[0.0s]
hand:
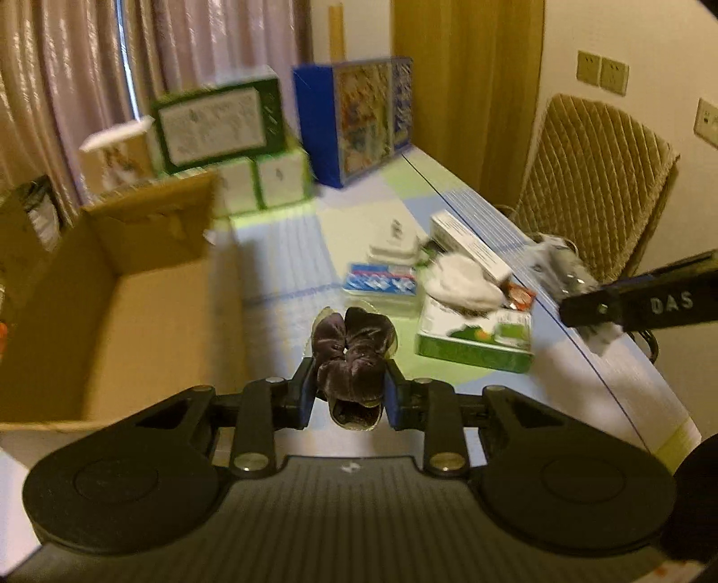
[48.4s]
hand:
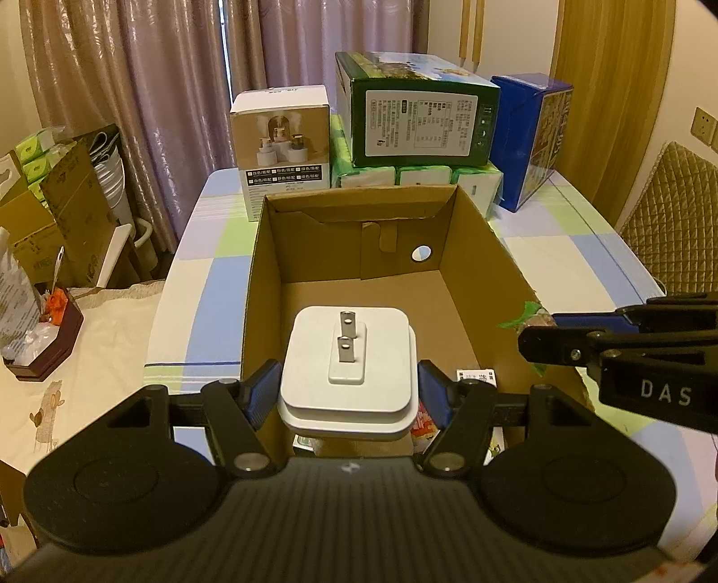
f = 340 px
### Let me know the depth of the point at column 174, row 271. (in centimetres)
43.3 cm

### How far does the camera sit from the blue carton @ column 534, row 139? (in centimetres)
43.7 cm

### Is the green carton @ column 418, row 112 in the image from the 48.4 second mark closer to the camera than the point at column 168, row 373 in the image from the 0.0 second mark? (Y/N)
N

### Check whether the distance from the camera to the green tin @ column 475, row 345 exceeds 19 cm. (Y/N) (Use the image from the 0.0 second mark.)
Y

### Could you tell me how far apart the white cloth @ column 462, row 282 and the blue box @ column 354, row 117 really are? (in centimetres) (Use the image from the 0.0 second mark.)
37.7 cm

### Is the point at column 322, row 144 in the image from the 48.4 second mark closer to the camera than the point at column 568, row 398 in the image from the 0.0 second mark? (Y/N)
N

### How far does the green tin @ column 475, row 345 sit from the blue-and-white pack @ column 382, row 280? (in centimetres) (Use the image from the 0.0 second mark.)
12.6 cm

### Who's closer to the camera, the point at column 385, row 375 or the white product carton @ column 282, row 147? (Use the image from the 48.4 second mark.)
The point at column 385, row 375

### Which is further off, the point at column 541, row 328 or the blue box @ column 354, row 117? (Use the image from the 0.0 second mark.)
The blue box @ column 354, row 117

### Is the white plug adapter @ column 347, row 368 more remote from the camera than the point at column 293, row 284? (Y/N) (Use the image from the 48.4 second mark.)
N

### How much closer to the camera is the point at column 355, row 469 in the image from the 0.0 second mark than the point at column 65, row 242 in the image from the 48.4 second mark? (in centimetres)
64.6 cm

